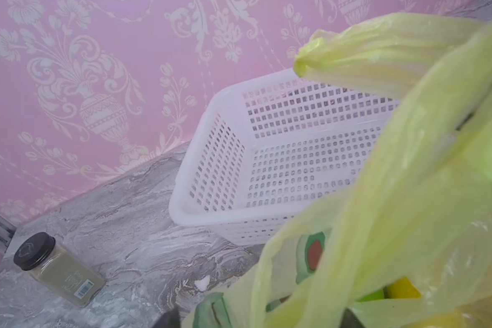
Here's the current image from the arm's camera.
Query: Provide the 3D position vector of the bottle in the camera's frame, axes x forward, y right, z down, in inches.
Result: (13.2, -10.1, 4.1)
